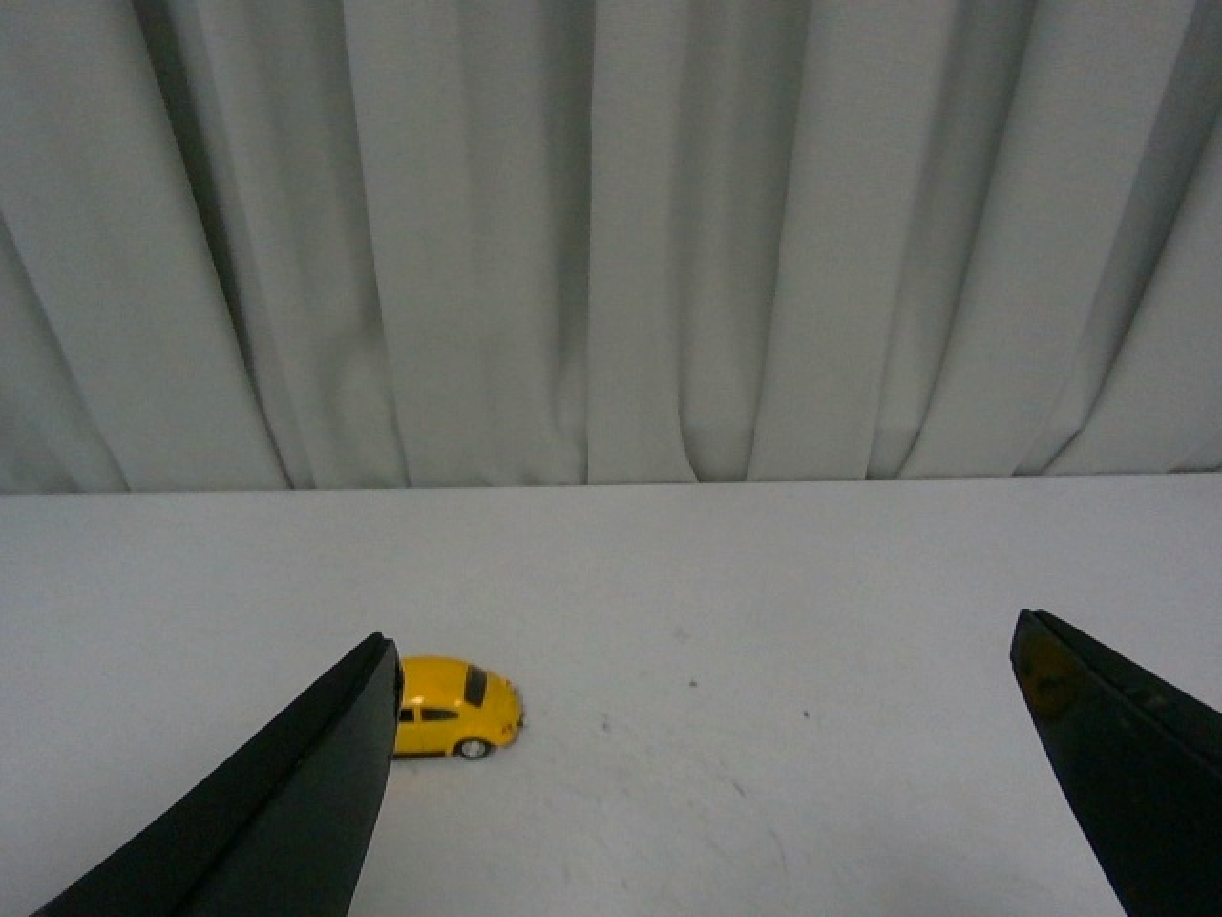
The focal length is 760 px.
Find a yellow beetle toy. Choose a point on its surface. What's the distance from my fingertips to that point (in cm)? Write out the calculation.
Where the fingertips would meet: at (671, 638), depth ≈ 10.0 cm
Yellow beetle toy: at (457, 707), depth ≈ 35.1 cm
Ahead = object depth - fingertip depth = 35.1 - 10.0 = 25.1 cm
Right of the fingertips ≈ -7.9 cm
Down from the fingertips ≈ 8.8 cm
Straight-line distance = √(ahead² + right² + down²) = √(25.1² + (-7.9)² + 8.8²) = 27.7 cm
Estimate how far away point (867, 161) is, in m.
0.438
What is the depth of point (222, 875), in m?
0.065
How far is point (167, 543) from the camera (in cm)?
56.3
